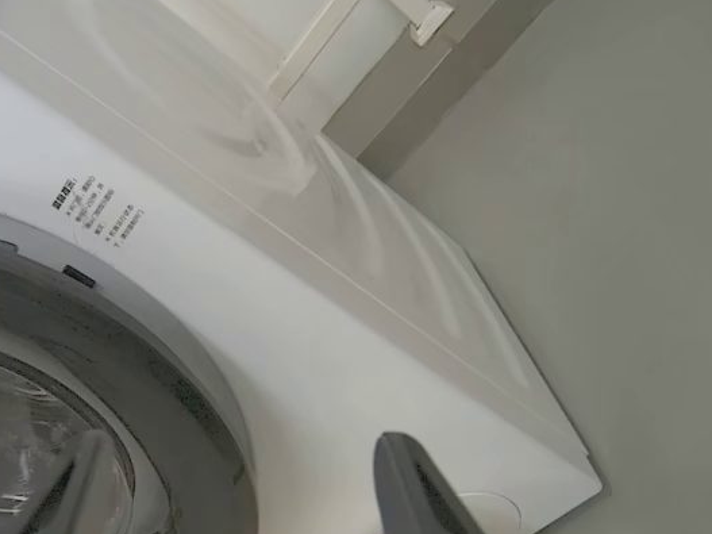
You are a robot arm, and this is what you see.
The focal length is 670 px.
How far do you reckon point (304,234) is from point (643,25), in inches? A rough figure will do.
27 in.
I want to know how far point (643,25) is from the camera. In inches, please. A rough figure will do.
39 in.
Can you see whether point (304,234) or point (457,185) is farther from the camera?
Point (457,185).
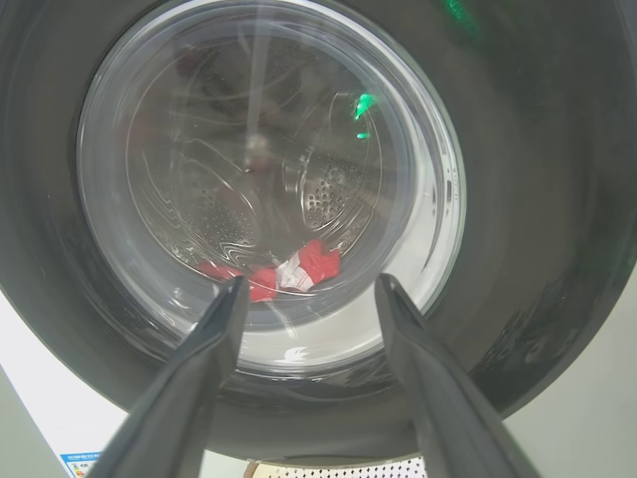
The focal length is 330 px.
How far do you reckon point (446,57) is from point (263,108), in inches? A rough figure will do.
7 in.
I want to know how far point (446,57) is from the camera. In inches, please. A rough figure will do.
10 in.
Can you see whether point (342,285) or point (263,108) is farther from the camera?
Point (342,285).
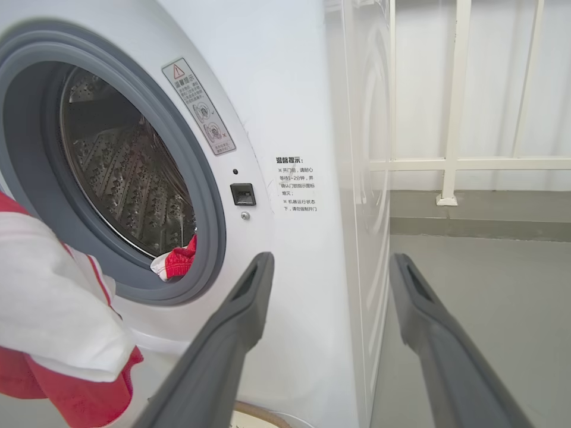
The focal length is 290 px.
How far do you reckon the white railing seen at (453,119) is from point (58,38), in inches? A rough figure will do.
42 in.
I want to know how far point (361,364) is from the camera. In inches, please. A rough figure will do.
13 in.
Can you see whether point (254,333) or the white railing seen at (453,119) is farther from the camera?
The white railing seen at (453,119).
